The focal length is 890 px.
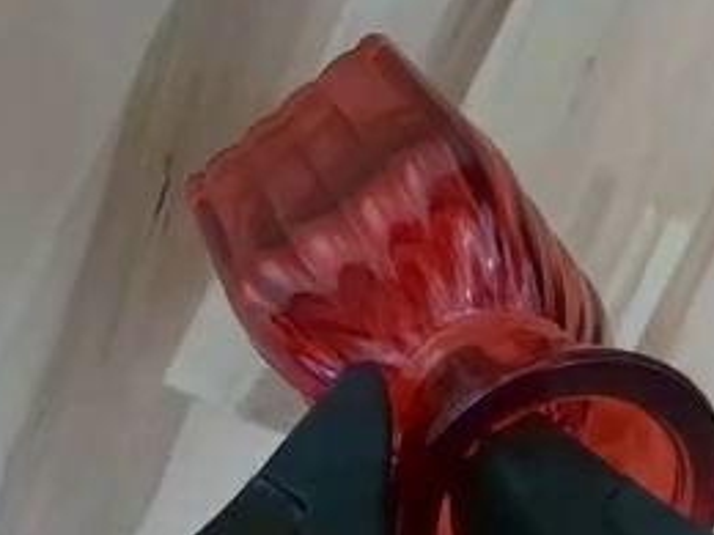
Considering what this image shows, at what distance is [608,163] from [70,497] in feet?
0.624

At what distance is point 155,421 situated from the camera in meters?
0.257

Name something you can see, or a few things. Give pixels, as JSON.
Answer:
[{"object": "red vase", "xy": [380, 234]}]

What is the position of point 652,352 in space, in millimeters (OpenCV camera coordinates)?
(95, 28, 290)

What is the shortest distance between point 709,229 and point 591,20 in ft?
0.256

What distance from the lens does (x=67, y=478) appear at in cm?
25.4

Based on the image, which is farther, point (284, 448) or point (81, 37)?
point (81, 37)

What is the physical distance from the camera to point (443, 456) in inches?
3.52

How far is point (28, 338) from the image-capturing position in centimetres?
24.6

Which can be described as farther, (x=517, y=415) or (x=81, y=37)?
(x=81, y=37)

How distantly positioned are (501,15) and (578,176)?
0.180 ft

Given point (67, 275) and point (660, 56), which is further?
point (660, 56)

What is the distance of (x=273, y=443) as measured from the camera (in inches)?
10.46

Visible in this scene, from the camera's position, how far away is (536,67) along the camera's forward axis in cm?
26.9

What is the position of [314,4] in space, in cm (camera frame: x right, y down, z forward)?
(-1.2, -7.5, 25.2)

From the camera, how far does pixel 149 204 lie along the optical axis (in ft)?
0.818

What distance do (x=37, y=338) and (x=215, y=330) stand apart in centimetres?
5.0

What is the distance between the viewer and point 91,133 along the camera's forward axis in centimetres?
24.3
